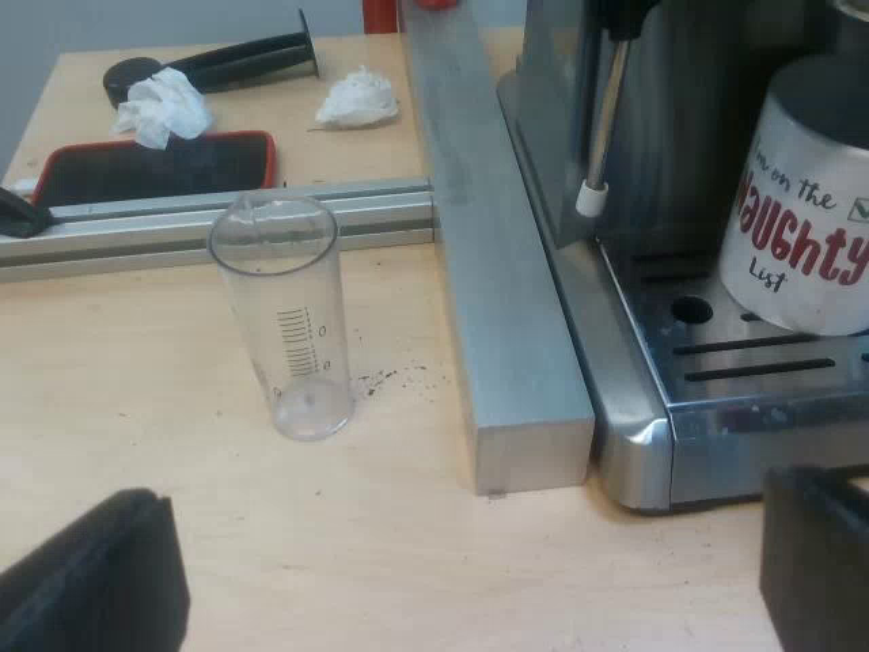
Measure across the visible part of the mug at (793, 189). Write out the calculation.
Real span ≈ 11.2 cm
Opposite edges: (793, 63), (793, 330)
Span in the image = 330 − 63 = 267 px
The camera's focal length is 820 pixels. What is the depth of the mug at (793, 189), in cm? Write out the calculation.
Depth = focal length × real span ÷ span in the image = 820 × 11.2 ÷ 267 = 34.4 cm
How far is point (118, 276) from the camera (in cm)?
47.9
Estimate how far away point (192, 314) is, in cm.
45.6
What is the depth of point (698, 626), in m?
0.330
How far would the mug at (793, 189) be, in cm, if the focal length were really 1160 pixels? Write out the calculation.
Depth = focal length × real span ÷ span in the image = 1160 × 11.2 ÷ 267 = 48.7 cm
